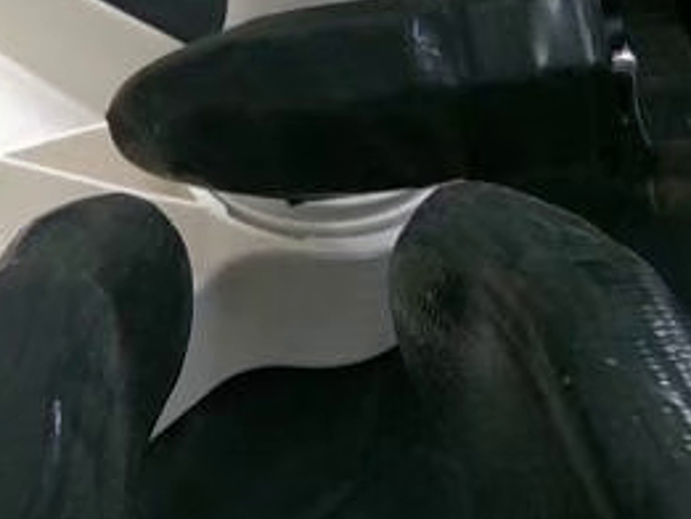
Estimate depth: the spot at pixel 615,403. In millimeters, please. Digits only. 66
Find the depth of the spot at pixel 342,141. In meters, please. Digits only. 0.147
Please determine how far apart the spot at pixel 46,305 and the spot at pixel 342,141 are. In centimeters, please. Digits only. 8.1
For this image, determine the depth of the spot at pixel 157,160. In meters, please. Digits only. 0.154
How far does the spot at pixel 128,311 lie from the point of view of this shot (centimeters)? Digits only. 7.9
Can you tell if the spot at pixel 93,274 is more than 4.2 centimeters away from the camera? yes
